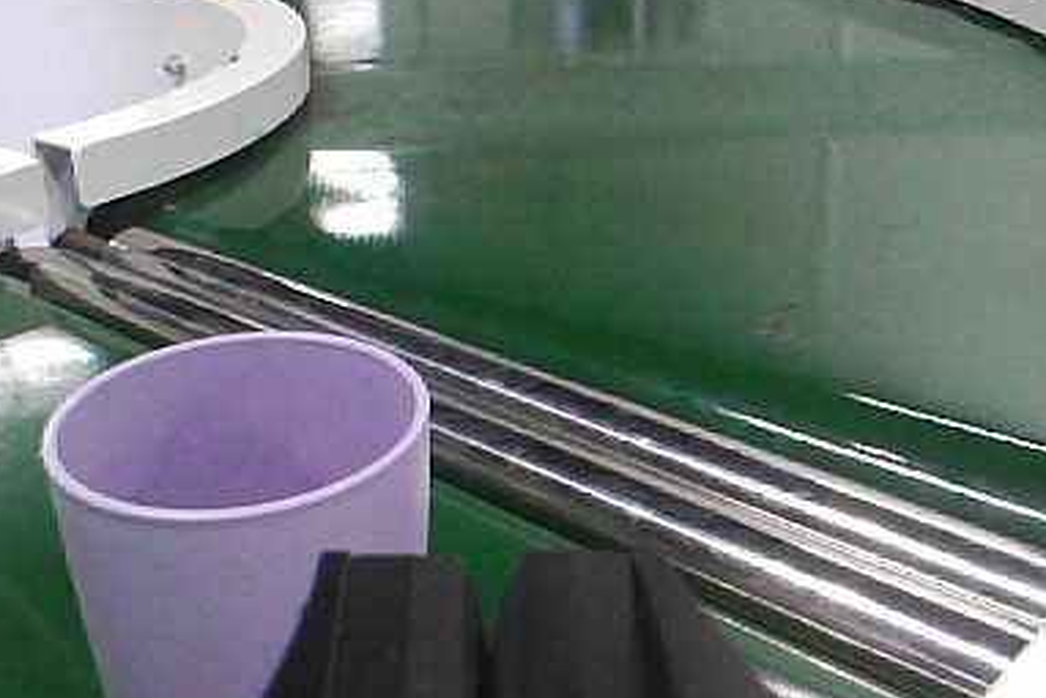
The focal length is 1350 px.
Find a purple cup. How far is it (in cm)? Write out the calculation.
Pixel: (220, 581)
Endpoints: (83, 613), (428, 516)
Size in the image = √((428 − 83)² + (613 − 516)²) = 358 px
Real size ≈ 6.9 cm
Depth = focal length × real size / size in the image = 1350 × 6.9 / 358 = 26.0 cm
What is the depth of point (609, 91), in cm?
83.5
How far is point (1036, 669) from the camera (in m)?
0.283
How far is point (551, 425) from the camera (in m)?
0.467
